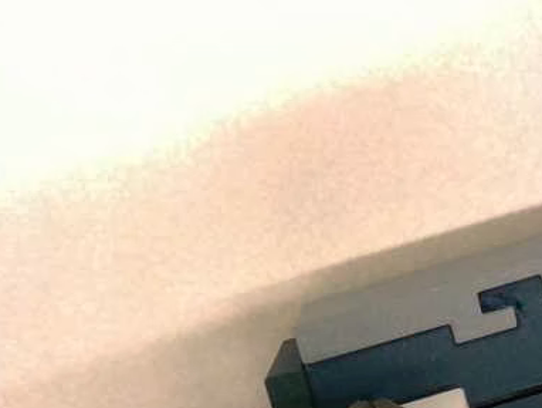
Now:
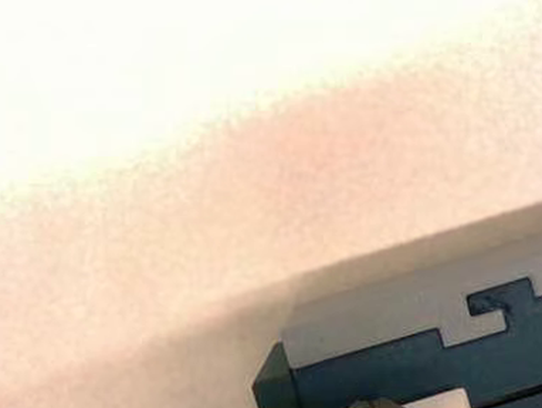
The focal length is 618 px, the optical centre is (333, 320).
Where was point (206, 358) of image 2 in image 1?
[214, 355]
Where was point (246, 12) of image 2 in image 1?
[257, 11]
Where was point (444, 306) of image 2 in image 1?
[456, 303]
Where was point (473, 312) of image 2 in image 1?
[484, 309]
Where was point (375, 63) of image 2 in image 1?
[385, 62]
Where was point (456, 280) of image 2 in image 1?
[466, 278]
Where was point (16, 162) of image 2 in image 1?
[27, 159]
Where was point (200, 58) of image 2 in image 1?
[211, 57]
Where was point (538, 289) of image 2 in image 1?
out of view
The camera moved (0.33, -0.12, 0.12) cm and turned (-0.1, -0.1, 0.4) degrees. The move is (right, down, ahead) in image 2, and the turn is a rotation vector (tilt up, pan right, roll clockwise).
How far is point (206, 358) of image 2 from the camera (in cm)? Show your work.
In image 1: (214, 355)
Lens distortion: small
With the camera's turn undone = (214, 355) rotated by (0.1, 0.1, -0.4) degrees = (215, 355)
Disparity in x = 215 − 206 = 9 px, too small to triangulate
Estimated depth ≈ 23.6 cm
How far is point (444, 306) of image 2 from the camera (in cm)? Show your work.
In image 1: (456, 303)
Lens distortion: small
With the camera's turn undone = (456, 303) rotated by (0.1, 0.1, -0.4) degrees = (457, 301)
Disparity in x = 457 − 444 = 13 px
Pixels from centre = 457 − 333 = 124 px
Depth = (focal length × move right − pixels from centre × move ahead) / disparity = (618 × 0.33 − 124 × 0.12) / 13 = (203.94 − 14.88) / 13 = 189.06 / 13 = 14.5 cm
